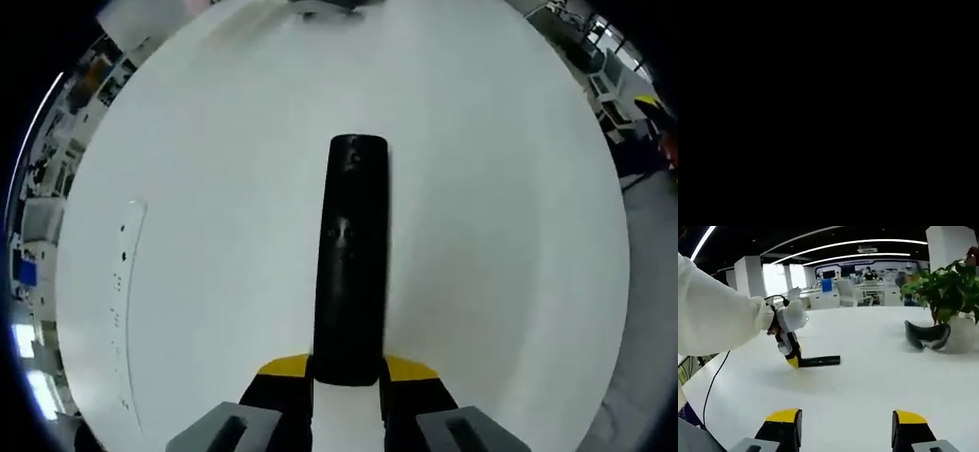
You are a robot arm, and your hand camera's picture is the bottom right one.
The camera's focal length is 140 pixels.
For the point at [884, 344] versus the potted plant located at [949, 294], the deeper object is the point at [884, 344].
Seen from the camera, the point at [922, 310] lies at a depth of 82.5cm.
The distance from the camera to the point at [886, 393] comes out to 26.7cm.
The z-distance from the camera to the point at [928, 331] is 41.2cm.
In camera coordinates, the point at [849, 269] has a depth of 482.1cm.
Looking through the camera, the point at [741, 311] is about 25.2cm away.
The 3D distance between the potted plant located at [949, 294] and the point at [928, 331] comes to 17.0cm.
From the viewpoint of this photo, the point at [735, 401] is 30.4cm away.
